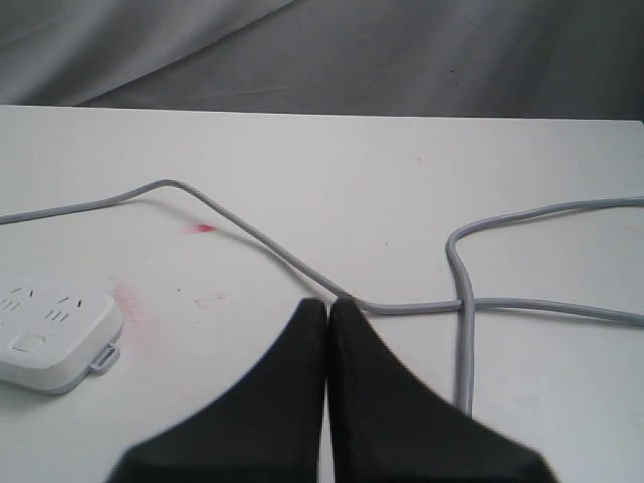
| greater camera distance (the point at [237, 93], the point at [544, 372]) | the point at [237, 93] |
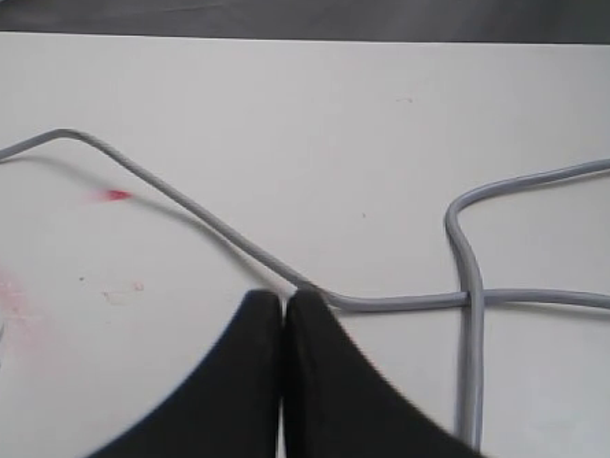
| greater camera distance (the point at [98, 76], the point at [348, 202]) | the point at [98, 76] |
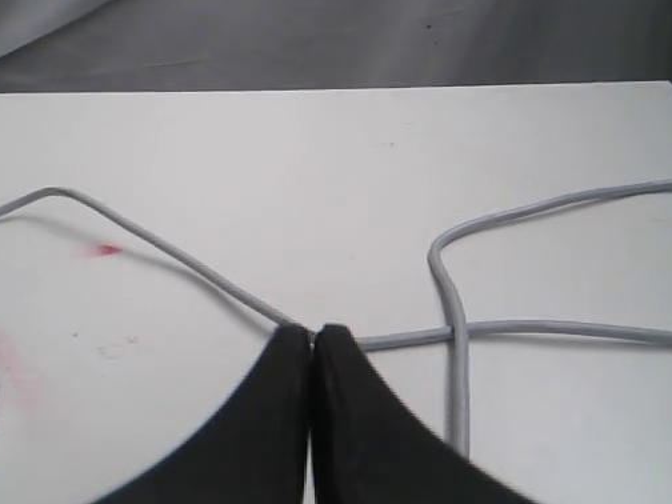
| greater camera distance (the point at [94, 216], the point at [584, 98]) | the point at [584, 98] |
